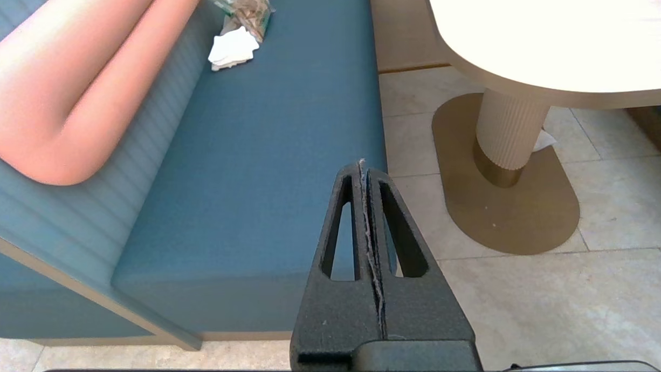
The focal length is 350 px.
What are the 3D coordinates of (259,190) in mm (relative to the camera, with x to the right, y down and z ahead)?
(-143, 10, 715)

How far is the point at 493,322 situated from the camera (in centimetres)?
101.3

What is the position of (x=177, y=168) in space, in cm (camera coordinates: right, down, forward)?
(-35.3, -4.0, 80.9)

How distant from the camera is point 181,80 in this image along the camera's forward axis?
965 millimetres

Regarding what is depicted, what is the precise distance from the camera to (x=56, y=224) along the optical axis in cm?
56.4

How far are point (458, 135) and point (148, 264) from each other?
124.3cm

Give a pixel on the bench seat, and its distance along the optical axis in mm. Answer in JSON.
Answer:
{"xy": [263, 168], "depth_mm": 755}

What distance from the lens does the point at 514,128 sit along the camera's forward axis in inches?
41.84

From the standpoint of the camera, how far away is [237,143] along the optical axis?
0.83 metres

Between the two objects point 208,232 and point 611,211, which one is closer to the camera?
point 208,232

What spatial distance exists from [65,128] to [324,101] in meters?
0.53

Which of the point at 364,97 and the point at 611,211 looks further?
the point at 611,211

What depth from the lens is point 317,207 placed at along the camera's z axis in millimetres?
661

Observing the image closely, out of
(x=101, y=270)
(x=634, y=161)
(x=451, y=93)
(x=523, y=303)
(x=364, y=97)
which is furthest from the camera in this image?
(x=451, y=93)

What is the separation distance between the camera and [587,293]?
1.02m

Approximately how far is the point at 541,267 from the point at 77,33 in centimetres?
130.0

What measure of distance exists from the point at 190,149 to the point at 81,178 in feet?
0.92

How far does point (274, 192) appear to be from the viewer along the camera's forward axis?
0.71 m
